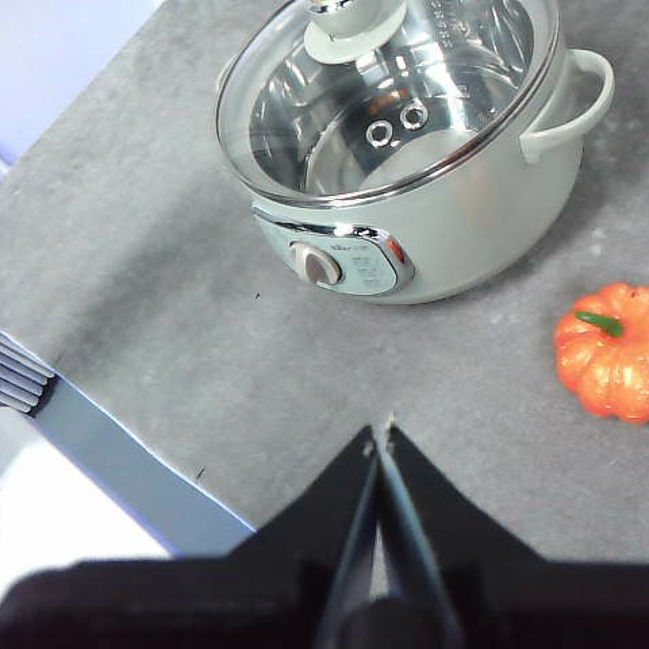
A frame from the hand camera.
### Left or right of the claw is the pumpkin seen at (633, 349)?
Pretty sure it's right.

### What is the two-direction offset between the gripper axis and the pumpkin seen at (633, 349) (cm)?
The gripper should go 14.2 cm right and 6.5 cm down.

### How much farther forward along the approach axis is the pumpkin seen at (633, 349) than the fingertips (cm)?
Close to 19.6 cm.

